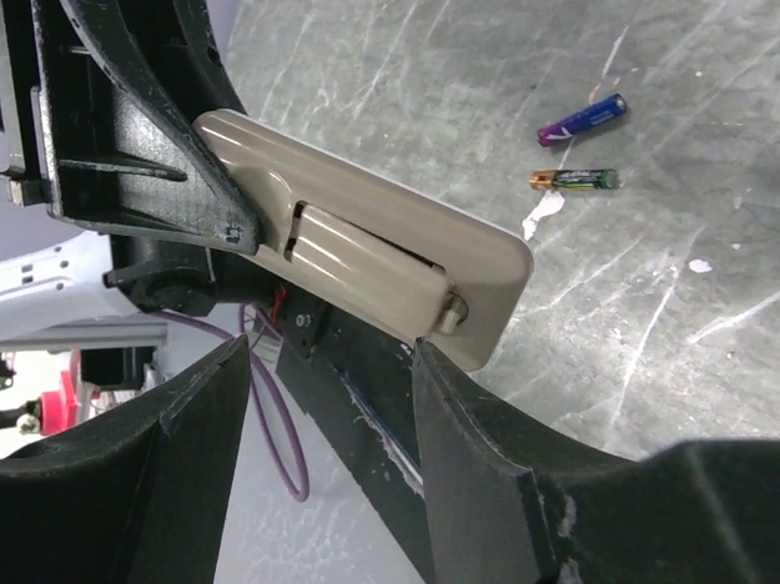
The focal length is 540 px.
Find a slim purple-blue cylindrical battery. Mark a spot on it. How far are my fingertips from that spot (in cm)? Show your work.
Where the fingertips would meet: pixel (328, 350), depth ≈ 14.9 cm
Slim purple-blue cylindrical battery: pixel (605, 110), depth ≈ 25.3 cm
Forward = object depth − fingertip depth = 25.3 − 14.9 = 10.4 cm
Right of the fingertips ≈ 12.6 cm
Down from the fingertips ≈ -9.9 cm
Distance = √(forward² + right² + down²) = √(10.4² + 12.6² + (-9.9)²) = 19.1 cm
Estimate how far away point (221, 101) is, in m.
0.213
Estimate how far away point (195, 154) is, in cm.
18.4
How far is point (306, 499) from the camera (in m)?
0.461
